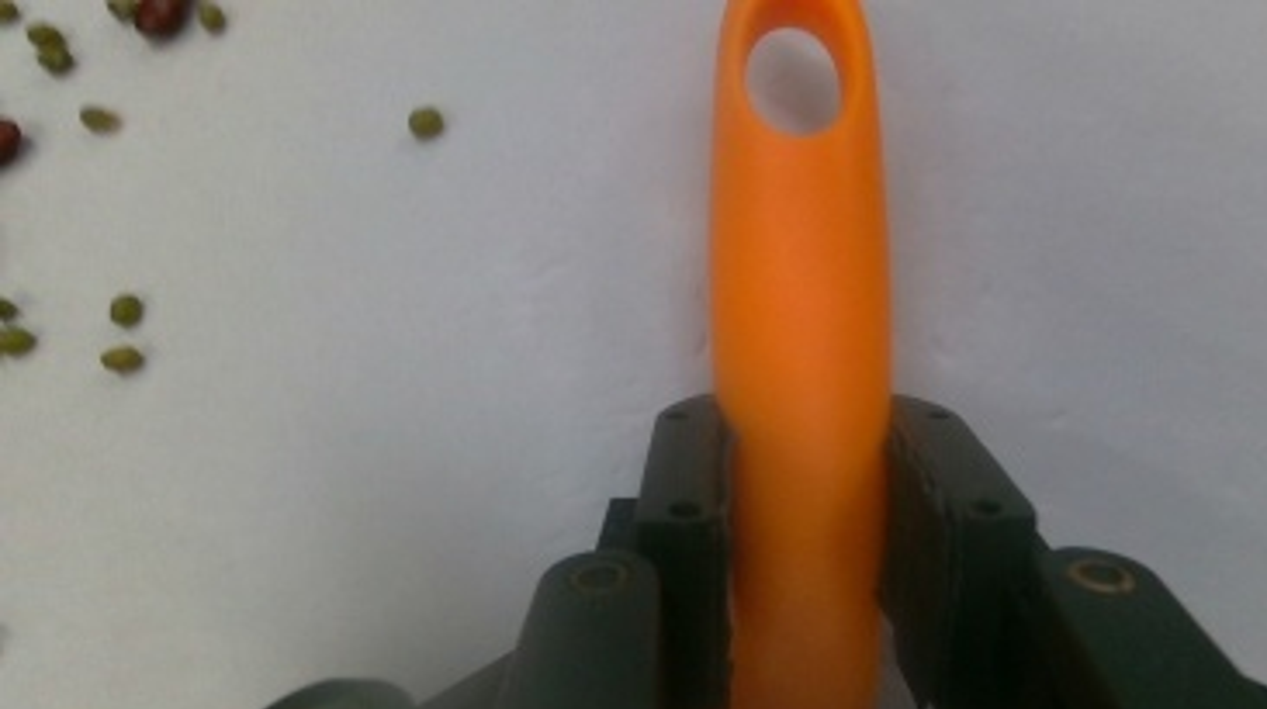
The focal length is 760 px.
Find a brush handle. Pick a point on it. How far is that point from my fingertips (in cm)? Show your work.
Where the fingertips would meet: at (792, 457), depth ≈ 11.2 cm
Brush handle: at (797, 399), depth ≈ 8.6 cm
Ahead = object depth - fingertip depth = 8.6 - 11.2 = -2.6 cm
Right of the fingertips ≈ -0.1 cm
Down from the fingertips ≈ -0.8 cm
Straight-line distance = √(ahead² + right² + down²) = √((-2.6)² + (-0.1)² + (-0.8)²) = 2.7 cm
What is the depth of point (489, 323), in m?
0.12
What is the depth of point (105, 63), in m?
0.14
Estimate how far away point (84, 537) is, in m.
0.12
